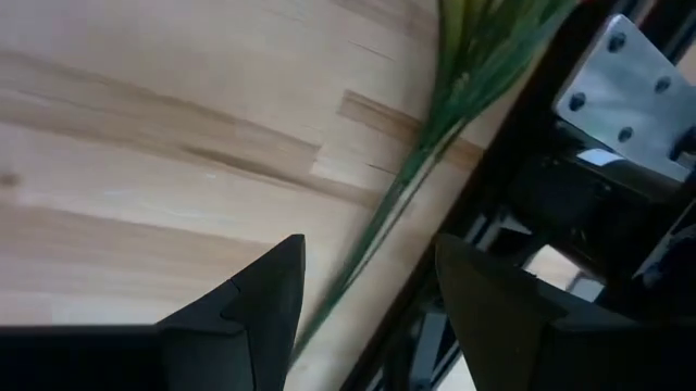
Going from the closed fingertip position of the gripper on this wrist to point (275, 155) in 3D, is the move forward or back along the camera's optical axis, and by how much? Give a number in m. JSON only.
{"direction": "forward", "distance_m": 0.058}

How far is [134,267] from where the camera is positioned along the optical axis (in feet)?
0.567

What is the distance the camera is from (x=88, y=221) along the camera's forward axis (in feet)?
0.509

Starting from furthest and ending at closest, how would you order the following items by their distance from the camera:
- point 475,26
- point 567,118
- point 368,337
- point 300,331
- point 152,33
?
point 368,337
point 300,331
point 567,118
point 475,26
point 152,33

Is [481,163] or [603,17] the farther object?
[481,163]

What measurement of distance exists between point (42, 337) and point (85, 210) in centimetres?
14.5

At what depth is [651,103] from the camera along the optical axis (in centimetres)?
19.1

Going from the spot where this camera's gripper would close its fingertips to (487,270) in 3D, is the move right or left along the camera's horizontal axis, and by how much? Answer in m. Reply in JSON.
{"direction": "right", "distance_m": 0.022}

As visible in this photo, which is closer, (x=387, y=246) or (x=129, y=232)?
(x=129, y=232)

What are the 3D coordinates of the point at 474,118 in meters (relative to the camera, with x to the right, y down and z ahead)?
(0.069, -0.039, 0.189)

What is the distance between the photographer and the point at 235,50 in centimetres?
14.0

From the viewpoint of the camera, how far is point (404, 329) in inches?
8.85

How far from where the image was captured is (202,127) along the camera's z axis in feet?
0.495

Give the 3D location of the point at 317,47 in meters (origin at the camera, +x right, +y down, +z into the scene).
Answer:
(-0.012, -0.061, 0.149)

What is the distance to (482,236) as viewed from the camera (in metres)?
0.208

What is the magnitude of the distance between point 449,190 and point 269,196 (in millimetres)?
105

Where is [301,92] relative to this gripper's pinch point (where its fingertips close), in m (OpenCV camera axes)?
(-0.030, -0.063, 0.047)

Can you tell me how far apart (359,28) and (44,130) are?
0.131 meters

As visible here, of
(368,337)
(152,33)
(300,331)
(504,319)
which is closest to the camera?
(504,319)

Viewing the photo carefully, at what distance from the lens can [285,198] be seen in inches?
7.05

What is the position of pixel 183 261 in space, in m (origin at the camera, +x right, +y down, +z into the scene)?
(-0.083, 0.035, 0.179)

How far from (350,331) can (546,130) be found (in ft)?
0.575

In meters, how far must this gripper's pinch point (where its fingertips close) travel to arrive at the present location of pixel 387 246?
0.108

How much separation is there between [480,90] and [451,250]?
107mm

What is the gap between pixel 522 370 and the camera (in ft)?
0.220

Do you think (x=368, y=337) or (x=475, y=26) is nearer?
(x=475, y=26)

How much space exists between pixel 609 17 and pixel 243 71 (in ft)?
0.545
